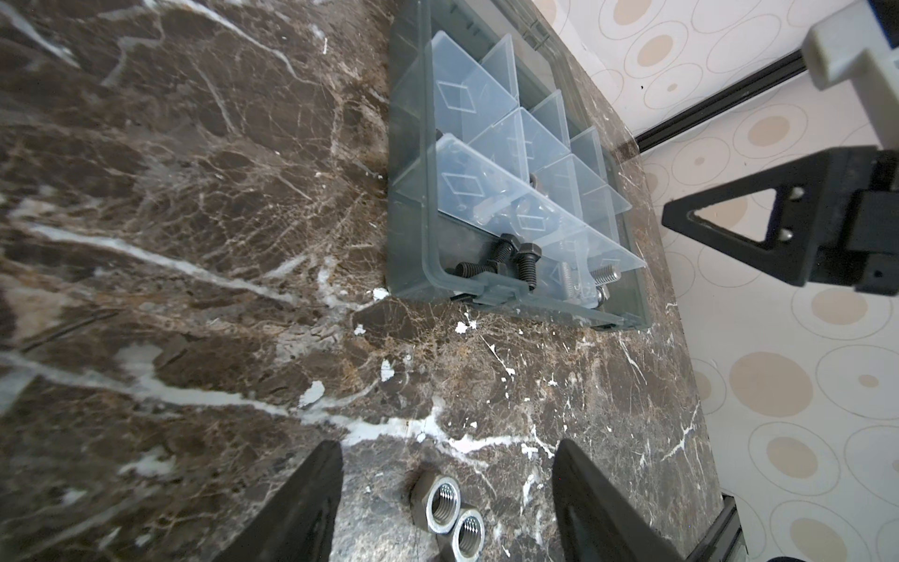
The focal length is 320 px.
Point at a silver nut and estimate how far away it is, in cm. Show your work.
Location: (435, 498)
Edges: (410, 495), (459, 510)
Span in pixels = √((459 − 410)² + (510 − 495)²) = 51 px
Physical span ≈ 2.7 cm
Distance from the camera = focal length × physical span / span in pixels = 320 × 2.7 / 51 = 16.9 cm
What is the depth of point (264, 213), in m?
0.146
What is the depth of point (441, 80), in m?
0.200
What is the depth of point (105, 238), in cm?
10.9
